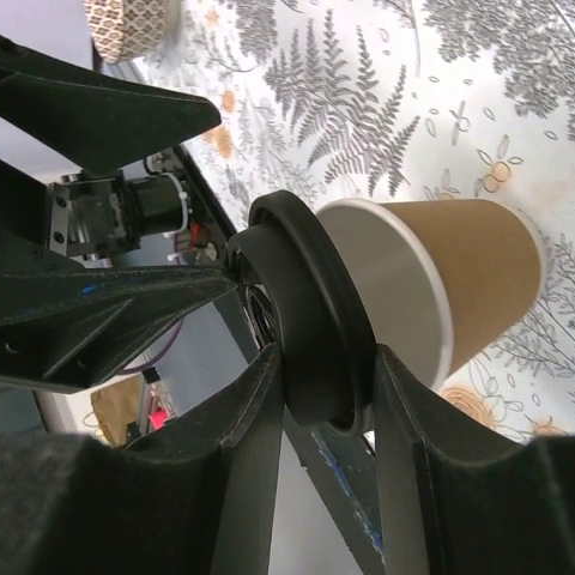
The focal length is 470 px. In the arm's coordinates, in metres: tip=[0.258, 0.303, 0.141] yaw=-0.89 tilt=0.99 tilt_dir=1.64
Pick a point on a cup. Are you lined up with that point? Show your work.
Cup: pixel (447, 272)
Where the gripper would land if it went straight down: (521, 281)
Gap right in the image ≈ 0.007 m, after correcting for the viewing angle (in raw pixels, the point is left of the landing spot)
Gap up in the image ≈ 0.020 m
Image right, in the arm's axes = (cos(yaw), sin(yaw)) = (cos(-0.89), sin(-0.89)) = (0.629, -0.777)
Image up, in the arm's axes = (-sin(yaw), cos(yaw)) = (0.777, 0.629)
Move = gap right × image right + gap up × image up = 0.007 × (0.629, -0.777) + 0.020 × (0.777, 0.629) = (0.020, 0.007) m
Target = tip + move = (0.258, 0.303) + (0.020, 0.007) = (0.278, 0.310) m
Distance to move = √(0.020² + 0.007²) = 0.021 m
Lined up (within 0.02 m)? 0.021 ≥ 0.02, so no
